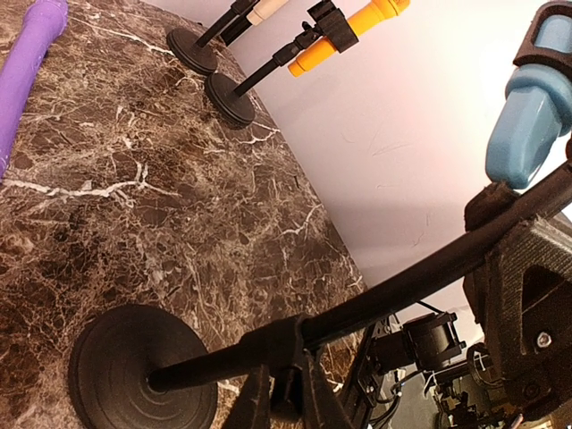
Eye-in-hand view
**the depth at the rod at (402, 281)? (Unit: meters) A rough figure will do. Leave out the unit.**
0.09

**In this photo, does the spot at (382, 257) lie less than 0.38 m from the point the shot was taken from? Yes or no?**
No.

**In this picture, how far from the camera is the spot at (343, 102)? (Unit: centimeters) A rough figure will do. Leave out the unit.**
63

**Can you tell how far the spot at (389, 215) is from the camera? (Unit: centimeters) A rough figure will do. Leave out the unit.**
63

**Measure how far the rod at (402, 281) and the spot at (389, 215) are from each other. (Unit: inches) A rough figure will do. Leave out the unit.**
23

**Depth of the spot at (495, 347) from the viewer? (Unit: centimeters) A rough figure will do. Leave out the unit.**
9

